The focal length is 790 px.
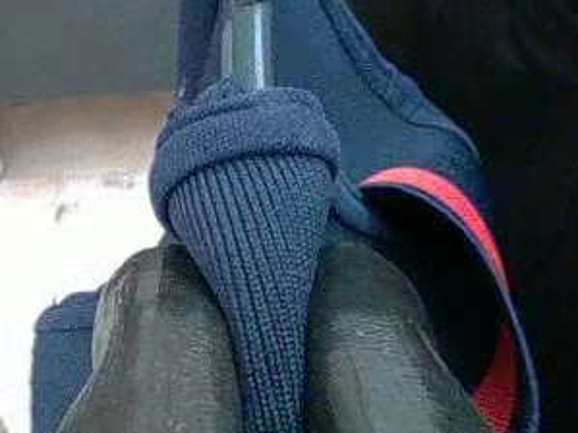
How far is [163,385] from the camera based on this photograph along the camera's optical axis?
62 mm

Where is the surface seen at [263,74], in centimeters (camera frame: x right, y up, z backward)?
(-0.3, 1.7, -9.7)

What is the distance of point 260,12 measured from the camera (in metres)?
0.10

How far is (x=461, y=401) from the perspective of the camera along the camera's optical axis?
0.214 feet

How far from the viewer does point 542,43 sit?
0.826ft

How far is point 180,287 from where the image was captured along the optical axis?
0.07 meters

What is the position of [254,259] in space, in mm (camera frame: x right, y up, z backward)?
(-3, -4, -73)

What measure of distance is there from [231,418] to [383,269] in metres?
0.03

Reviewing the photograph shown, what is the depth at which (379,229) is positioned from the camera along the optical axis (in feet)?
0.38

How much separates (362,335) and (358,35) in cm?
10.4

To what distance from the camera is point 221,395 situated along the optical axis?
0.208ft

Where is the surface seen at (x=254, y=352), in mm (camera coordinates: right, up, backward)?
(-3, -12, -70)

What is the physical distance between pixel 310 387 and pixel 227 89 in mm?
35

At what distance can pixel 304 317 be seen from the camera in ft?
0.24

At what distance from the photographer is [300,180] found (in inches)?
3.10
